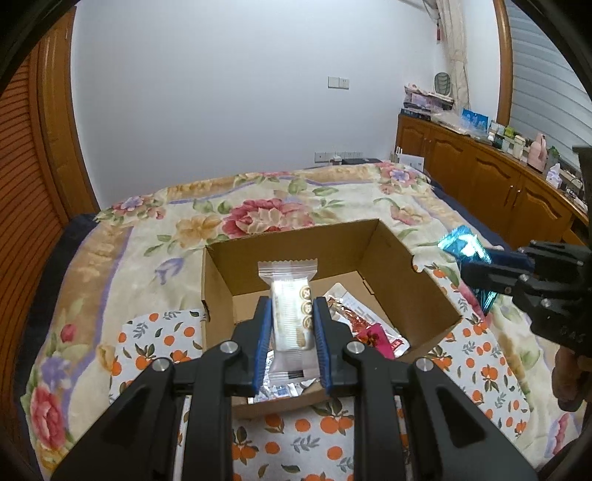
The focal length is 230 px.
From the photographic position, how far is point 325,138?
161.2 cm

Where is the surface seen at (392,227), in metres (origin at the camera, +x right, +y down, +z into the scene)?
(0.294, -0.055, 0.637)

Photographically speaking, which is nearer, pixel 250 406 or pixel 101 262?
pixel 250 406

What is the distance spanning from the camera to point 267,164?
1.627 meters

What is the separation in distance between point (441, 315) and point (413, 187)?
76.8cm

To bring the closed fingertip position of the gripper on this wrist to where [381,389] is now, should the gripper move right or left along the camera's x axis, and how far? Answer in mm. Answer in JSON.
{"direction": "right", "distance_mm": 27}

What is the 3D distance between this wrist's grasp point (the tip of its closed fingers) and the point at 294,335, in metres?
0.021

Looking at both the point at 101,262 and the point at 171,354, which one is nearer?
the point at 171,354

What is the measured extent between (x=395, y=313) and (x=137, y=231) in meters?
0.715

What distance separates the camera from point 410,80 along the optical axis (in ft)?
4.524

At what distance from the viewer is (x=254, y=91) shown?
1.262 m

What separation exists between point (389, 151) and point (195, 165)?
5.329 ft

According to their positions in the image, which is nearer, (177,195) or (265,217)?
(265,217)

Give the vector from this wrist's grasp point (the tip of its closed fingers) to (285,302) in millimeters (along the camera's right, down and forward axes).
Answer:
(-4, -5, -12)

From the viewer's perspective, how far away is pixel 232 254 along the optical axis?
353 mm

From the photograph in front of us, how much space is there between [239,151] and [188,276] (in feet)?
4.176

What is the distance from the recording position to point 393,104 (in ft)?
4.977

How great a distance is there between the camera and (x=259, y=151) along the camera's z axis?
1546 millimetres

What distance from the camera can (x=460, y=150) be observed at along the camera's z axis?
1100mm

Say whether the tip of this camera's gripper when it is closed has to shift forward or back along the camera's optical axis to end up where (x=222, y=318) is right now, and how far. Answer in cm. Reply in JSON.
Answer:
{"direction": "forward", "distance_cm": 16.9}

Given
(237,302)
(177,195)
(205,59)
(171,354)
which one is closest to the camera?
(171,354)

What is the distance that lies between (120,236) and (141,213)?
0.135 metres

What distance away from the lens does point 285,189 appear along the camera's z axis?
31.67 inches

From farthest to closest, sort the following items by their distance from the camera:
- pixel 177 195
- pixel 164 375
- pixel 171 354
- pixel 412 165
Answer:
1. pixel 412 165
2. pixel 177 195
3. pixel 171 354
4. pixel 164 375

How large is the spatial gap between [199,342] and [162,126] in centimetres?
149.6

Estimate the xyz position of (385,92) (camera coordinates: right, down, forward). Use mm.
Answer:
(743, -1251, 1436)

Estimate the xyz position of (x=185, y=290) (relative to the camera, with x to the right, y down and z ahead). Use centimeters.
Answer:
(-23.5, 9.7, 44.9)
